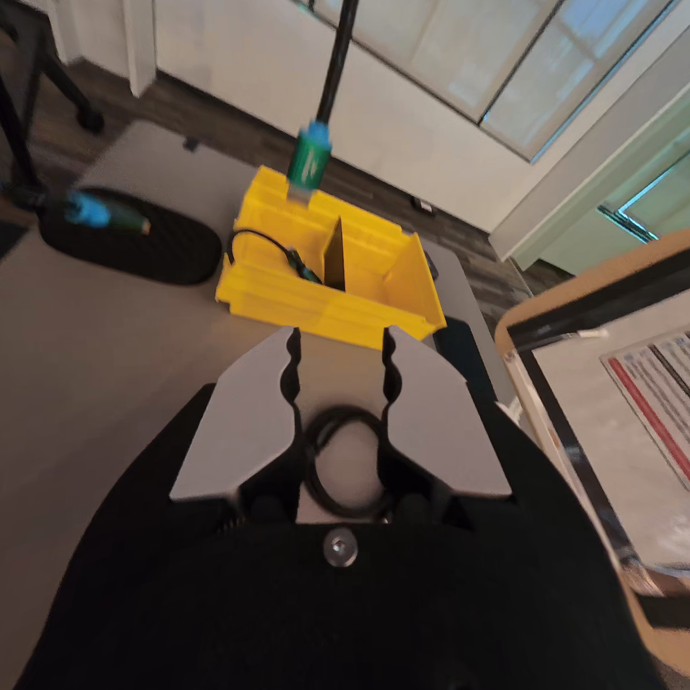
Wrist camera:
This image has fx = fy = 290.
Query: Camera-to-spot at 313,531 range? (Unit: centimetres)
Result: 5.2
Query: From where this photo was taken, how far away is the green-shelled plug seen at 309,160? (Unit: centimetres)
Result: 16.9
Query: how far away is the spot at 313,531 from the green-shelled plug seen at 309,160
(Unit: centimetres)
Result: 18.4
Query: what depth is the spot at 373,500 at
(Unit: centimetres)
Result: 32.7
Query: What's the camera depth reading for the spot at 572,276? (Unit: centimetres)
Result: 406.5
